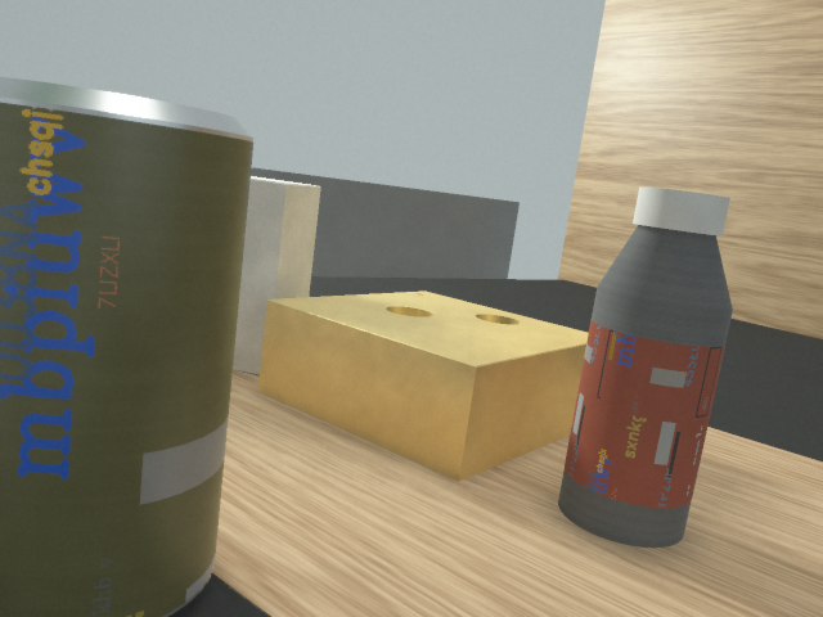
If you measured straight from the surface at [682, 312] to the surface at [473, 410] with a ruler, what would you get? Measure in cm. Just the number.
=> 8.7
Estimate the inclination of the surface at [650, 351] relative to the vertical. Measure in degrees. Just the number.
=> 0
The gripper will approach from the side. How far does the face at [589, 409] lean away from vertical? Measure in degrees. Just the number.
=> 0
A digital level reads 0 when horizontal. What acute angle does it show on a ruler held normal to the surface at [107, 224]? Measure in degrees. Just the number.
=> 0
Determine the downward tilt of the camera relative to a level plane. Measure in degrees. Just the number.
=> 10
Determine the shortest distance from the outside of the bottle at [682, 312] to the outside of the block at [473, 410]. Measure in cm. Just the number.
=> 3.2
